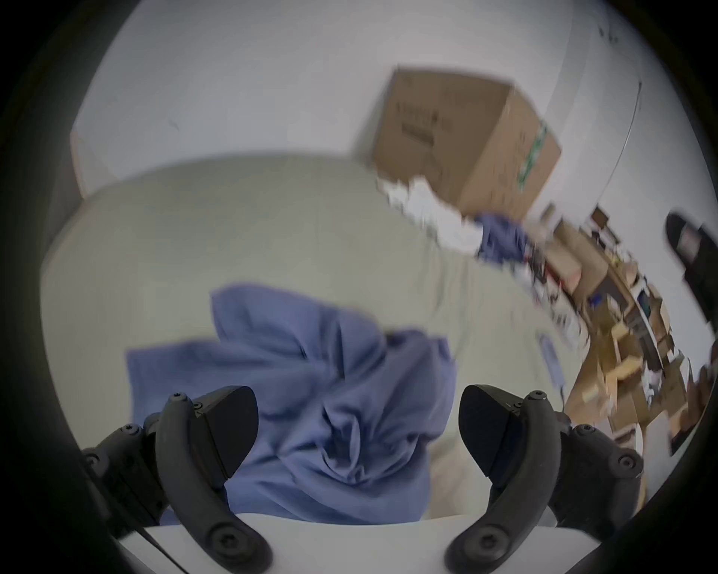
(1) which of the spot at pixel (362, 261) and the spot at pixel (355, 376) does the camera see from farther away
1. the spot at pixel (362, 261)
2. the spot at pixel (355, 376)
Solution: 1. the spot at pixel (362, 261)
(2) I need to know: is the spot at pixel (376, 417) over 100 millimetres from the camera?
1. Yes
2. No
Solution: 1. Yes
(3) The spot at pixel (309, 302) is how far from the camera?
1. 171 millimetres
2. 304 millimetres
Solution: 2. 304 millimetres
(4) What's the z-distance of the spot at pixel (424, 243) from the camera?
1. 978 millimetres
2. 553 millimetres
Solution: 2. 553 millimetres
(5) Along the viewing direction, how far away is the spot at pixel (491, 208)?
1. 298 millimetres
2. 604 millimetres
Solution: 2. 604 millimetres
(6) At what distance from the camera does the spot at pixel (298, 438) appear?
1. 270 millimetres
2. 188 millimetres
3. 389 millimetres
4. 130 millimetres
Solution: 2. 188 millimetres
